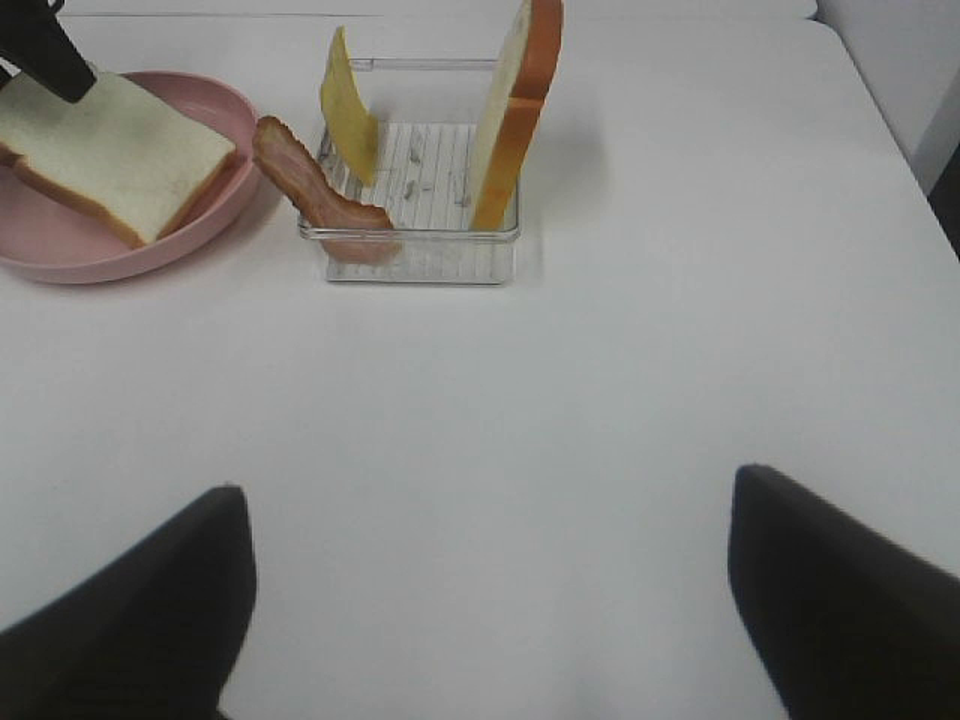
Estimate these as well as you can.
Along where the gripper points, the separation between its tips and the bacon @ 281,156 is 34 cm.
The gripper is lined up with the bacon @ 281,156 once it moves 11 cm to the left and 1 cm up.
